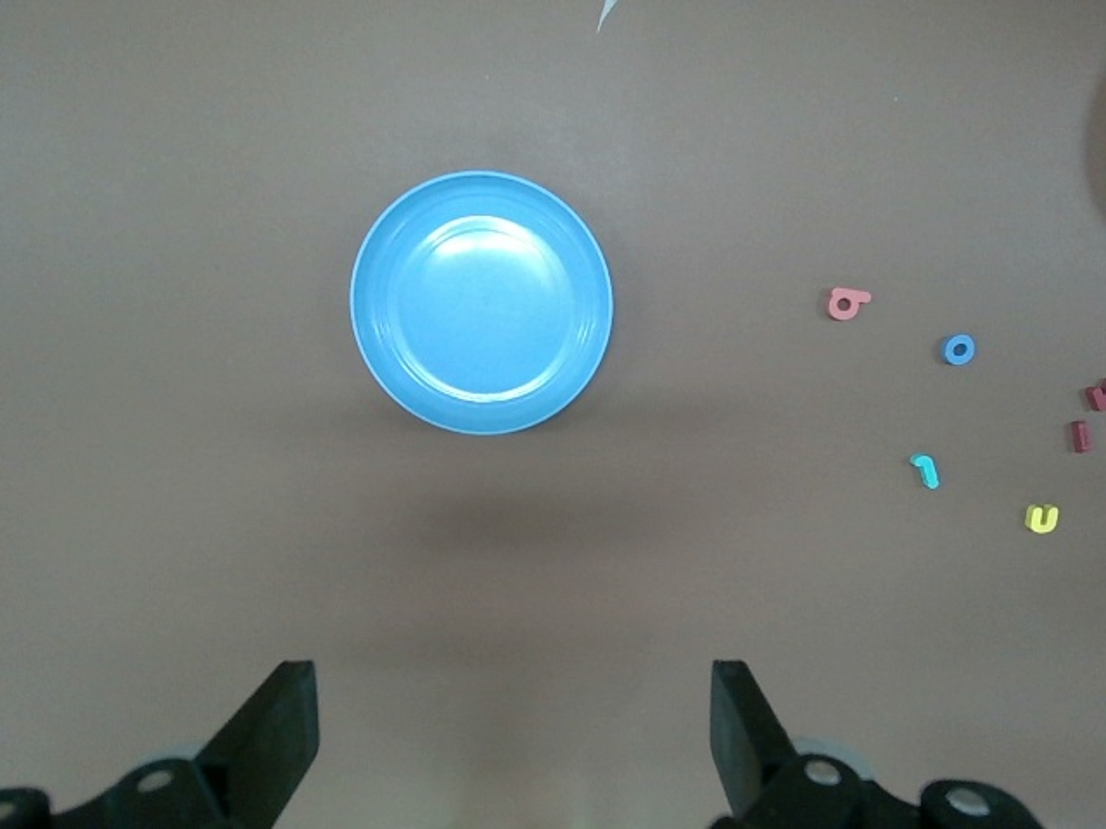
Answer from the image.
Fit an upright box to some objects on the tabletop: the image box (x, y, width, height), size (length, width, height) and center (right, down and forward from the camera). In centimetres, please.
- blue plate: [351, 171, 262, 264]; [19.1, 19.1, 1.9]; [-5.4, -8.4, 51.9] cm

